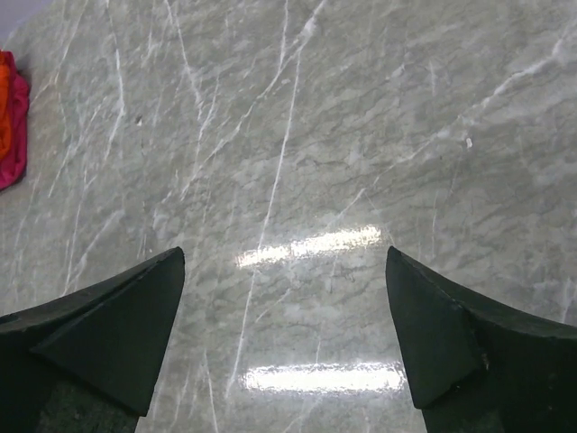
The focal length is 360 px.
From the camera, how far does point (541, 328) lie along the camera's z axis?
7.0 cm

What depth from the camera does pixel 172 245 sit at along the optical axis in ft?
1.24

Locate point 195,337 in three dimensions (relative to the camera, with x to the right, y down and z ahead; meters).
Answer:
(-0.099, 0.121, 0.347)

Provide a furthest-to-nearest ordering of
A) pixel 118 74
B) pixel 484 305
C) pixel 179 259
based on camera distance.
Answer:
pixel 118 74 → pixel 179 259 → pixel 484 305

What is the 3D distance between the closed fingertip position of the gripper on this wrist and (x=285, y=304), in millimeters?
168

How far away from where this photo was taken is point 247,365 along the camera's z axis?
12.43 inches

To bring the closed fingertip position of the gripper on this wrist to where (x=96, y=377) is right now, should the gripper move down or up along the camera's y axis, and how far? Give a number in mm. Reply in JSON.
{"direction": "down", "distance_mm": 21}

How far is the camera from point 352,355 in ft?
0.90

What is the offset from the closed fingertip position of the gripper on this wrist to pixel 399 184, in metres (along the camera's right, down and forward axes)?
(0.086, -0.042, 0.126)

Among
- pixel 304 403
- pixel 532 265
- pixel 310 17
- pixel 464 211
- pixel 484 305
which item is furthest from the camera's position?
pixel 310 17

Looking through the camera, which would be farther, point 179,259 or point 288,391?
point 288,391

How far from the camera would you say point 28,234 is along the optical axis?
51.1 cm

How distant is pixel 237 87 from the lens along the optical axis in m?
0.36

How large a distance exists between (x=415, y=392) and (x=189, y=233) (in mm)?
297

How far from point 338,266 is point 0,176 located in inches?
21.35

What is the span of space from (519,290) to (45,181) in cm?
58.8

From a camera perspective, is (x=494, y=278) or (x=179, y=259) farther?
(x=494, y=278)

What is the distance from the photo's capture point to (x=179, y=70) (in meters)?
0.41

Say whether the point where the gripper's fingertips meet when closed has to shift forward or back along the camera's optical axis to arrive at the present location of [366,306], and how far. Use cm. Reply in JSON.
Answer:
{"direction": "forward", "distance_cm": 12.5}

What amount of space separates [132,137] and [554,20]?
0.42 metres

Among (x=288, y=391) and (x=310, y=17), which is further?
(x=310, y=17)

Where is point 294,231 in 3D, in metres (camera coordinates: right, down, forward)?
(-0.001, 0.015, 0.312)

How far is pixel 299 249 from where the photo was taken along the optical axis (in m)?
0.31

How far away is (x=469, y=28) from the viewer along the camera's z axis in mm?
267

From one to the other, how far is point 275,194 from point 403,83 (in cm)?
14.3

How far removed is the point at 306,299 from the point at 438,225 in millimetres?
121

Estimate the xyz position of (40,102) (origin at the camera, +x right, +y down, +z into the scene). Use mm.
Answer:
(-399, -175, 546)
